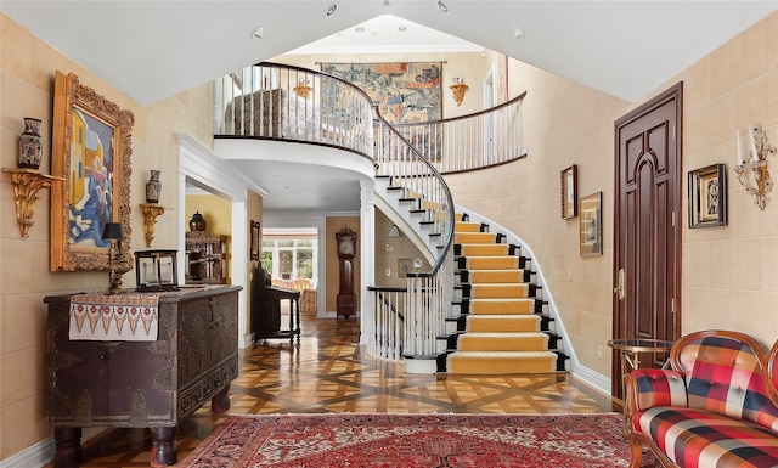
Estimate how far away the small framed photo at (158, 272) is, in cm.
406.2
